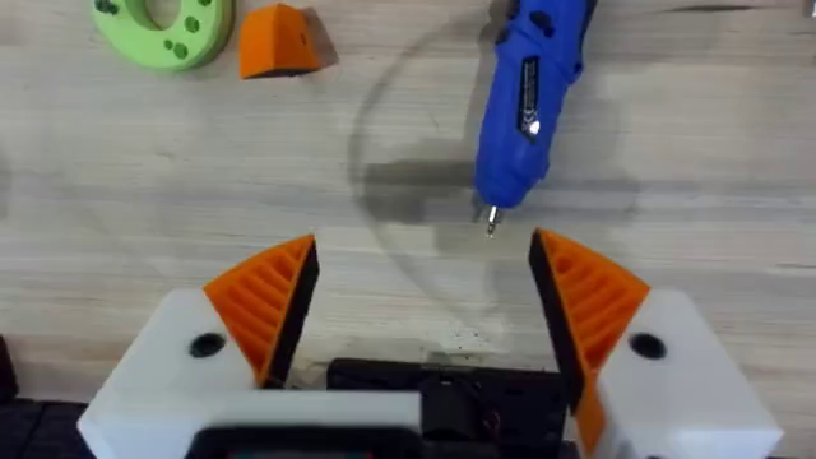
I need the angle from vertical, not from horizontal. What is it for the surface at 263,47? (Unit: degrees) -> 50
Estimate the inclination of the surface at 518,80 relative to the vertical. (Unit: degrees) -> 69
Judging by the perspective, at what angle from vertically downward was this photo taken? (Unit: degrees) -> 20
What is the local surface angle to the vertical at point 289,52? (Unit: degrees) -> 1
